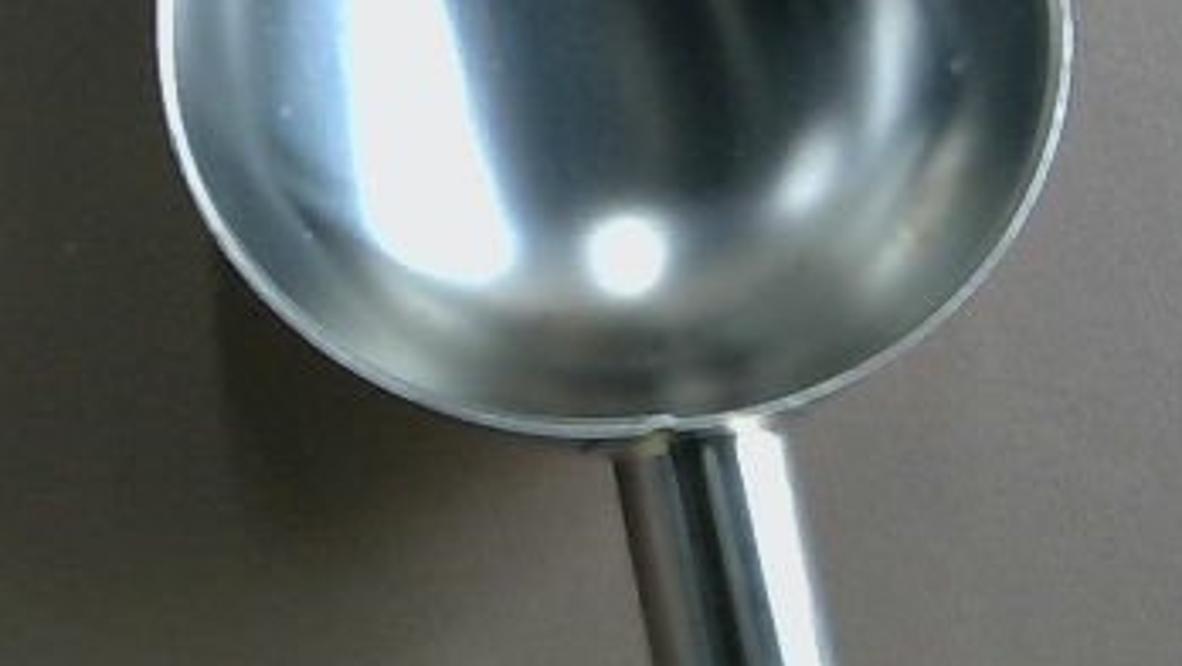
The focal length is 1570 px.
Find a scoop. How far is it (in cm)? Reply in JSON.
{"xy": [609, 5], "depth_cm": 19.5}
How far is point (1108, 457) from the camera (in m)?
0.204
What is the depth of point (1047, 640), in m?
0.200
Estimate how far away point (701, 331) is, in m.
0.175
